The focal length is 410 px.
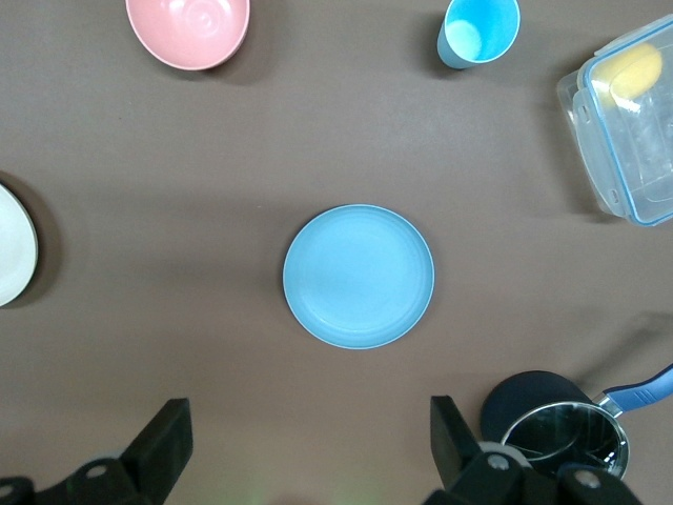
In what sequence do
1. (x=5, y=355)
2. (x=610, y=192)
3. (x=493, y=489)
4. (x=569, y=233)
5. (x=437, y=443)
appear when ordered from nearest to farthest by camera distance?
1. (x=493, y=489)
2. (x=437, y=443)
3. (x=610, y=192)
4. (x=569, y=233)
5. (x=5, y=355)

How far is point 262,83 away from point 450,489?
513 mm

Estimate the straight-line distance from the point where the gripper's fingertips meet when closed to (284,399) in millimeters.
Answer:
470

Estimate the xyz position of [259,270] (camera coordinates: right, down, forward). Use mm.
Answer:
(-110, 23, 562)

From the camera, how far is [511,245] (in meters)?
0.549

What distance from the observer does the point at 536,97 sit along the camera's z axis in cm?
50.9

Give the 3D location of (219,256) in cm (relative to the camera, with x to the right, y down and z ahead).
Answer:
(-16.5, 0.3, 55.8)

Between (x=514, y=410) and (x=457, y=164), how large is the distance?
32.7 centimetres

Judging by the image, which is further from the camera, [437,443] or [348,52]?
[348,52]

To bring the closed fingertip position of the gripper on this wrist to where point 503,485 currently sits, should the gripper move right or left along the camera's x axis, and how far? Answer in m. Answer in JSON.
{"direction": "right", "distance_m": 0.049}

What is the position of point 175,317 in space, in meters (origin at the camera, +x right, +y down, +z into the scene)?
(-0.234, 0.090, 0.578)

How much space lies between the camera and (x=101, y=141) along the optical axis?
52.8 cm

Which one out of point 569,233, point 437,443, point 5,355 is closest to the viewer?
point 437,443

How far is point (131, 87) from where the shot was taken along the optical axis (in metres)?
0.514

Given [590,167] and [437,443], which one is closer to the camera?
[437,443]

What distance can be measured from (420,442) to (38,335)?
585 millimetres

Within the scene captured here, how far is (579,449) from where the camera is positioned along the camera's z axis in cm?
53.6

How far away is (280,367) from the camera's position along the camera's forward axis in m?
0.591

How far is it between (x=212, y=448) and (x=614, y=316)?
62.2cm

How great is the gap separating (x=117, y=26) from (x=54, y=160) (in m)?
0.191

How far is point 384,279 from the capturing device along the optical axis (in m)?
0.556

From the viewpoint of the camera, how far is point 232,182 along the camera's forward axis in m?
0.537

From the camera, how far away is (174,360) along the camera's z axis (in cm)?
59.2

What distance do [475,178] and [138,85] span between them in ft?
1.475

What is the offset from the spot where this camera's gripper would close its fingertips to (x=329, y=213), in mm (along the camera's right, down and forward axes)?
(-2, -113, 369)

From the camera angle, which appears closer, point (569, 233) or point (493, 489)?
point (493, 489)

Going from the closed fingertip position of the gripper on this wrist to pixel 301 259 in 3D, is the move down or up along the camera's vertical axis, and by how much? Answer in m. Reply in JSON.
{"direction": "up", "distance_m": 0.053}
